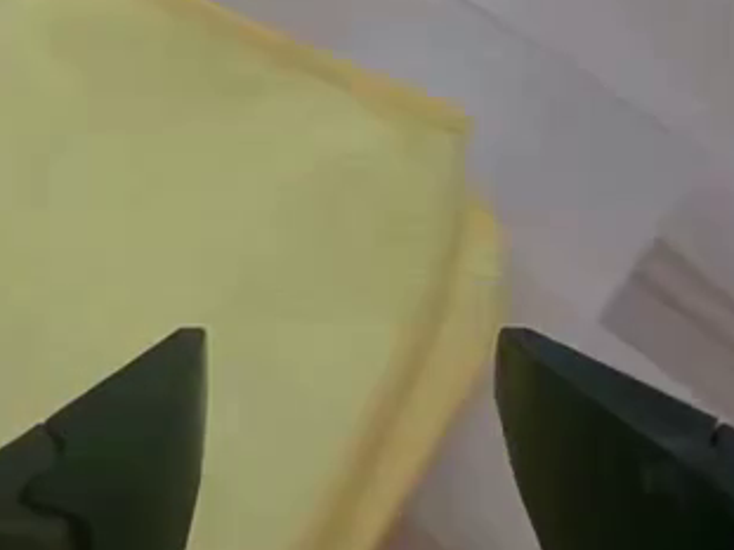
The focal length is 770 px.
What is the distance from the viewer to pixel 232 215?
172 millimetres

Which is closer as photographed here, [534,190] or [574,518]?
[574,518]

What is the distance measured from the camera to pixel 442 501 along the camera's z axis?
0.166 metres

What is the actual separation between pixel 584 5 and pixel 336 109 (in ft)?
0.217

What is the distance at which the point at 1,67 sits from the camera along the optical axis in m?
0.175

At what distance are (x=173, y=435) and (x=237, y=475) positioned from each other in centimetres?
7.9

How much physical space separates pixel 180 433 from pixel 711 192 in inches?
5.53

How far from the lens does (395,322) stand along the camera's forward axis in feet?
0.553

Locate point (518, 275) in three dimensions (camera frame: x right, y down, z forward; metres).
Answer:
(0.033, 0.000, 0.175)

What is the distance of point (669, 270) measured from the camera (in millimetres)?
177

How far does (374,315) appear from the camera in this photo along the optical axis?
169 millimetres

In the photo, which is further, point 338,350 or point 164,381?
point 338,350

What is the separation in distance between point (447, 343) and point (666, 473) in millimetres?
100

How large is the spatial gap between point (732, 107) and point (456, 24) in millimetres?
66

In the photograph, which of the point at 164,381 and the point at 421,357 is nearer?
the point at 164,381

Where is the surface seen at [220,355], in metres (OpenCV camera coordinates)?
(-0.032, 0.017, 0.165)

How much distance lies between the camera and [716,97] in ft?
0.607

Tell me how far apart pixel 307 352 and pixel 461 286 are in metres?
0.037

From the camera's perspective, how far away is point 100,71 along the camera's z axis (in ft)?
0.579

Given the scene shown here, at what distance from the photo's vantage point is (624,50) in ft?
0.612

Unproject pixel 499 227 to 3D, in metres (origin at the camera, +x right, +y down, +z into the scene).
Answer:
(0.029, -0.011, 0.177)
